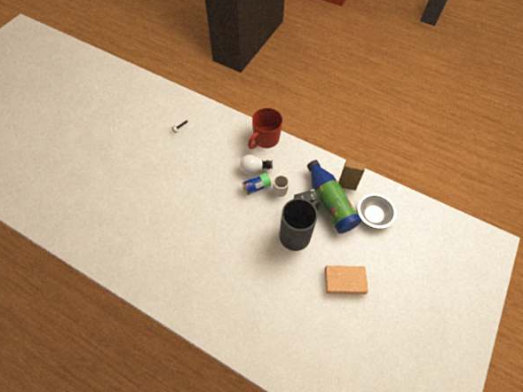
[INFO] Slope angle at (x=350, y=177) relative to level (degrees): 90
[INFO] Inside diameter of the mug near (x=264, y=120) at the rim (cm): 7.2
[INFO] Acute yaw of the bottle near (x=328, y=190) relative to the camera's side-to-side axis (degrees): 66
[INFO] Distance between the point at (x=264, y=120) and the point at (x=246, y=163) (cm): 14.8
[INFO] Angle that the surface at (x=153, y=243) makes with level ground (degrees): 0
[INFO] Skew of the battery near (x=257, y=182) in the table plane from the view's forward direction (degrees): 63
